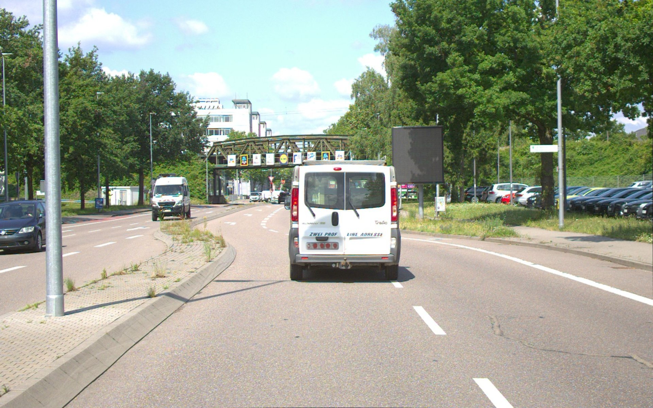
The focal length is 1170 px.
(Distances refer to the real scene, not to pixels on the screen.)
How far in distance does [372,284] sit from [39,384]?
11588mm

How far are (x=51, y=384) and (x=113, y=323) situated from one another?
11.7 ft

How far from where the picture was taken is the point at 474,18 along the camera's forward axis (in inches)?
1870

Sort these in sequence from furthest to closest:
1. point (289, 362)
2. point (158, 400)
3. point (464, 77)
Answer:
1. point (464, 77)
2. point (289, 362)
3. point (158, 400)

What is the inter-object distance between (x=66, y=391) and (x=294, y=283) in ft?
36.9

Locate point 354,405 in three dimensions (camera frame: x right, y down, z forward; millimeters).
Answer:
(219, 1470, 8377)

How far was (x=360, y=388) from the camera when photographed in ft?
29.8

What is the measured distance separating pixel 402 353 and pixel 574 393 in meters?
2.38

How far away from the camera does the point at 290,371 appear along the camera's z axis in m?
9.97

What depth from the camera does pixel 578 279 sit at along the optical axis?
20.8m

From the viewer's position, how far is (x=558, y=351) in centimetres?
1135

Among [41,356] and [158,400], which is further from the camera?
[41,356]

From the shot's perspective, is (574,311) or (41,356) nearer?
(41,356)

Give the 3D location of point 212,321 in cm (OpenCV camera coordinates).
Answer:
(-131, 142, 1364)

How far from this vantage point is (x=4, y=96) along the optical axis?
7105 cm

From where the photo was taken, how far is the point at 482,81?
4784 centimetres

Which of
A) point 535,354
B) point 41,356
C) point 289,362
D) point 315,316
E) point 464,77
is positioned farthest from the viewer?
point 464,77

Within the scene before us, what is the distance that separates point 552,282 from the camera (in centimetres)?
1994

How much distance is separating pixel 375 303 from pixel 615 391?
7.08 meters

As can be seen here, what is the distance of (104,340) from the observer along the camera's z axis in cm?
1048

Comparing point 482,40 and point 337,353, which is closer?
point 337,353

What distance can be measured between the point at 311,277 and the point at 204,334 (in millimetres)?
7976

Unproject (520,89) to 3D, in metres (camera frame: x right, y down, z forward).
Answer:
(8.34, -4.67, 49.66)
